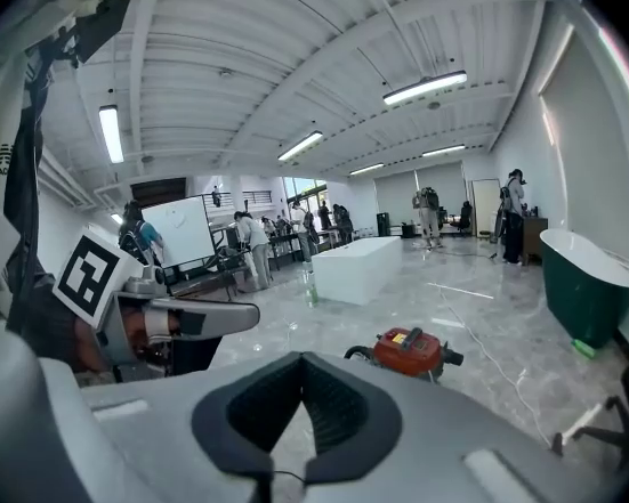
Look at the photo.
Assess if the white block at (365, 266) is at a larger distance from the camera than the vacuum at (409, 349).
yes
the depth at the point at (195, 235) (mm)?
Approximately 2115mm.
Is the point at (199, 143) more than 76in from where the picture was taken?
yes
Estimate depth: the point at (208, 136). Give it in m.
Its depth is about 2.484m.
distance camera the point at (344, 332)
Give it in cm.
142.0cm from the camera.
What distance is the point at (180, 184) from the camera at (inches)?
Somewhere near 133.9in.
